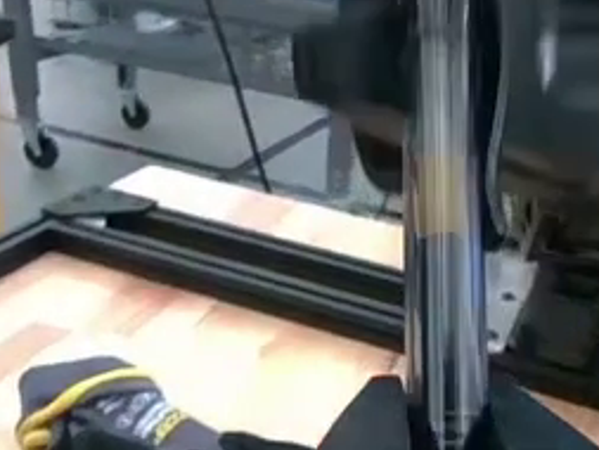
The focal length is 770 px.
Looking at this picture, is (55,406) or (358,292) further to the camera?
(358,292)

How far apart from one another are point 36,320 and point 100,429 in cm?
16.7

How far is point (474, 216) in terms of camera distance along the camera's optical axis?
0.109 meters

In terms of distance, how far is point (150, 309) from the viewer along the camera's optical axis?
508 mm

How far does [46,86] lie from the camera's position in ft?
12.030

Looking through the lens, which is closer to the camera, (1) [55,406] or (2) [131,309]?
(1) [55,406]

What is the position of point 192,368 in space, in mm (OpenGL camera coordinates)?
(-61, -84, -449)

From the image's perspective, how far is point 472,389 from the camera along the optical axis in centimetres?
9.7

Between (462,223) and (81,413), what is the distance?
0.926 feet

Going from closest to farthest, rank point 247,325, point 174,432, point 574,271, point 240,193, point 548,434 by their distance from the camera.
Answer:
point 548,434, point 174,432, point 574,271, point 247,325, point 240,193

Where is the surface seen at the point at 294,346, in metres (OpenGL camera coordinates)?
(-0.002, -0.076, -0.476)

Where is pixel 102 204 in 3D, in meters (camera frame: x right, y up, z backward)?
(-0.147, 0.014, -0.599)

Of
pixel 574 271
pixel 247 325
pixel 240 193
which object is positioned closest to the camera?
pixel 574 271

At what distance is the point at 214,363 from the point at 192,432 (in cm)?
10.8

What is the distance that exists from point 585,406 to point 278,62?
2.097m

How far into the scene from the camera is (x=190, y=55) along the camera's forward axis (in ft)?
9.265

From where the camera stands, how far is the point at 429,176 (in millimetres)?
110

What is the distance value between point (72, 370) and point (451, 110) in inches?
11.83

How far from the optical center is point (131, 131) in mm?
3231

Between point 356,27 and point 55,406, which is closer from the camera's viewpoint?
point 356,27

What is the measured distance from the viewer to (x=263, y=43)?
2.429m

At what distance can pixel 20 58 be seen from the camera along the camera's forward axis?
2.785 m
